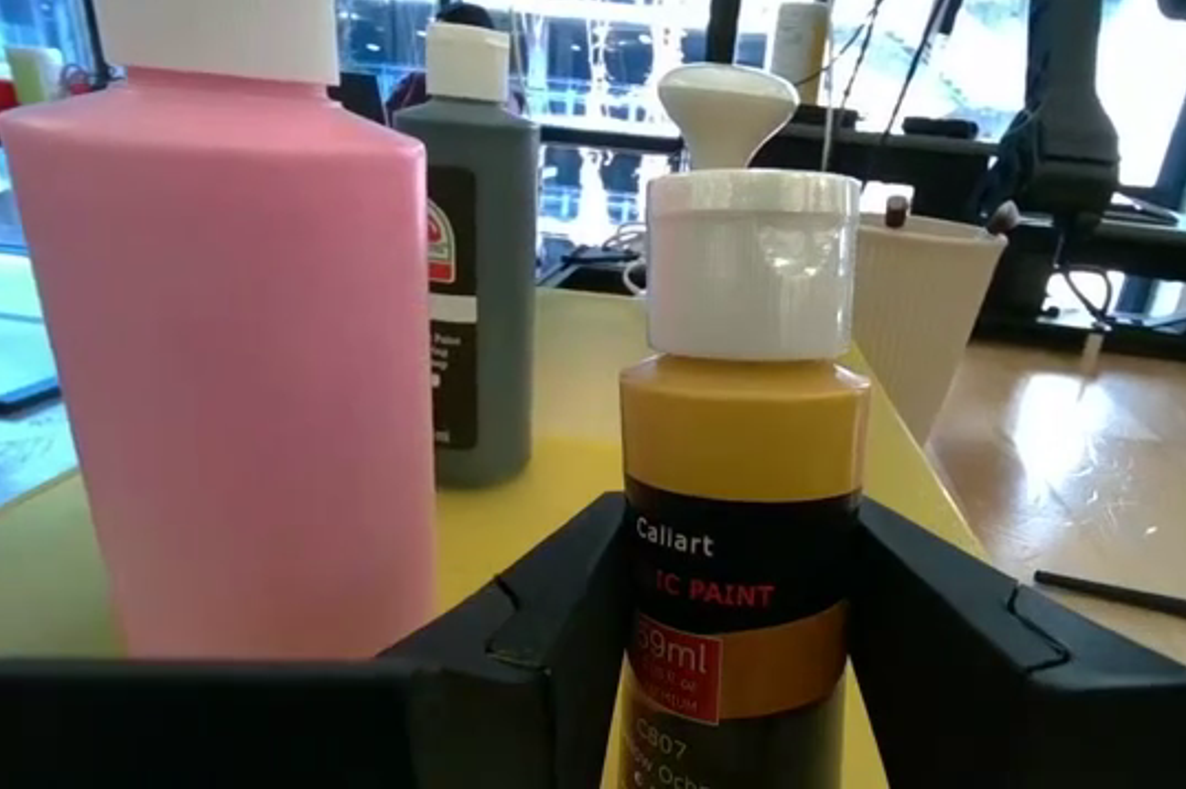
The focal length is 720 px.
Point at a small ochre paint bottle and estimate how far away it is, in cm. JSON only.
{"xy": [741, 402], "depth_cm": 7.9}
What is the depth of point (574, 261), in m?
0.60
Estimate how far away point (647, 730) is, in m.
0.09
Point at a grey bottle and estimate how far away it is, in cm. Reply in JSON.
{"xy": [483, 139], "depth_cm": 22.9}
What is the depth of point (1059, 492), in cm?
31.8
